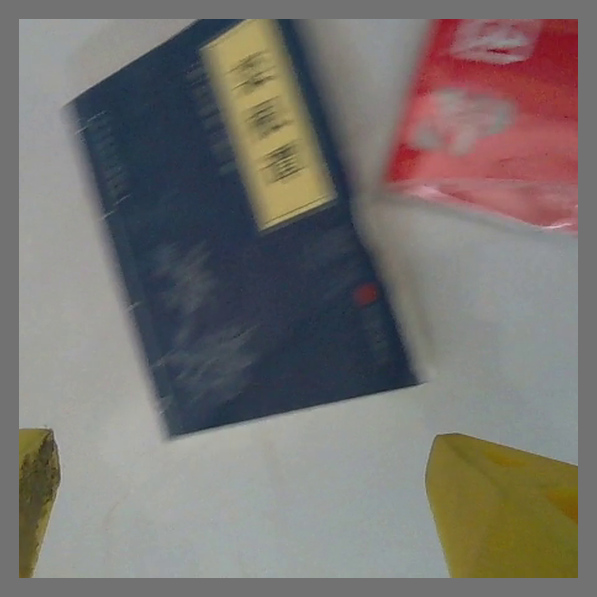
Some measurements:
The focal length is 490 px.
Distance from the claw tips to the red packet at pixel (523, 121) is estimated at 17 centimeters.
